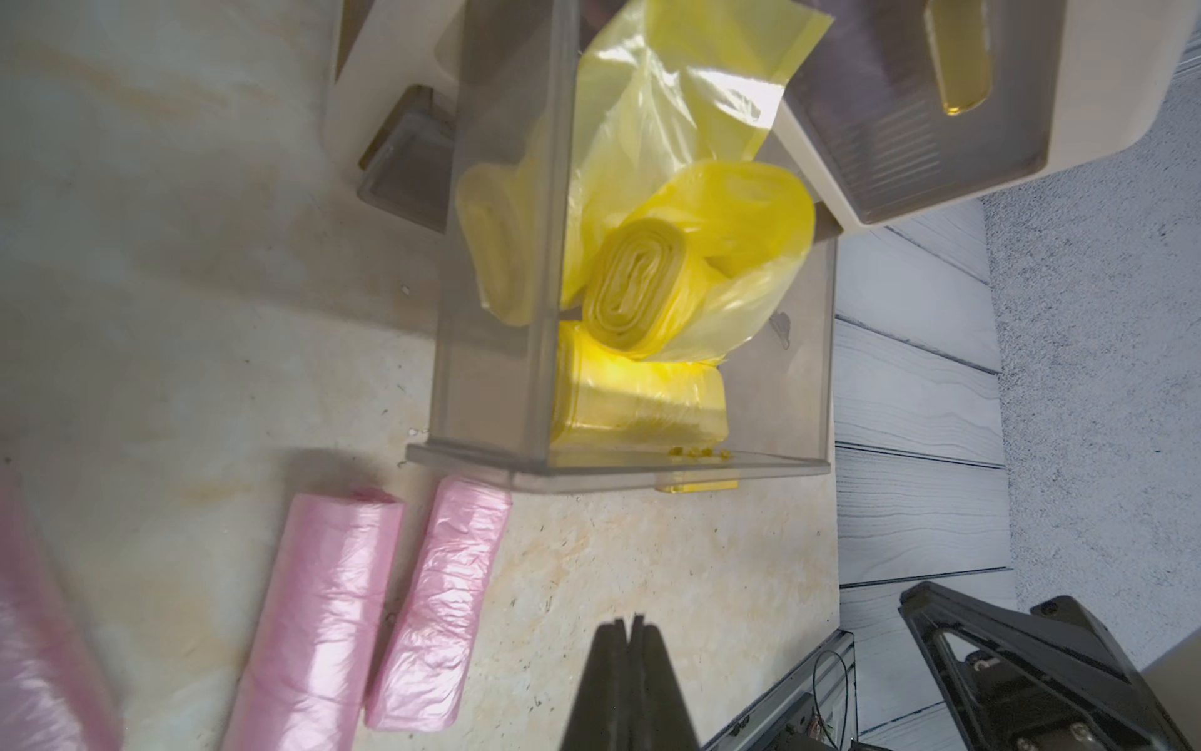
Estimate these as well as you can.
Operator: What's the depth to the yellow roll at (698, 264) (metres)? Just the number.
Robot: 0.129
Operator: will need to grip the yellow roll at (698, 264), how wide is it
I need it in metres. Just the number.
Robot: 0.055
